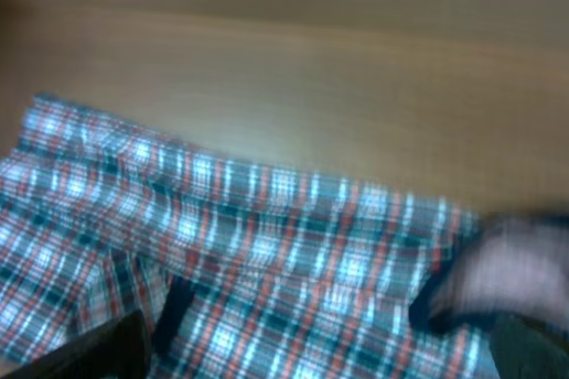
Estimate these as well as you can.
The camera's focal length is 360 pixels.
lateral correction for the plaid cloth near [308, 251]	left
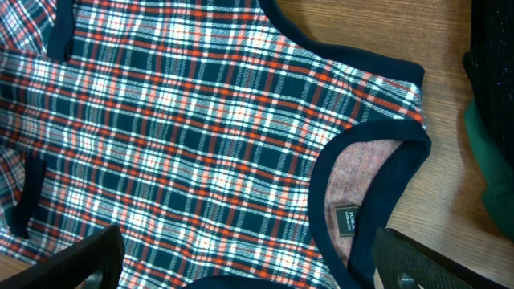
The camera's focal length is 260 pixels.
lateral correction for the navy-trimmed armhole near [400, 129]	right
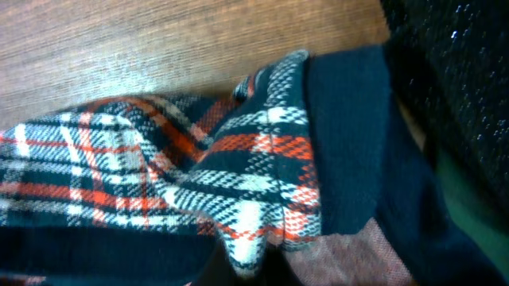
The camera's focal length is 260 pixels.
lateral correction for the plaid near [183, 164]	left
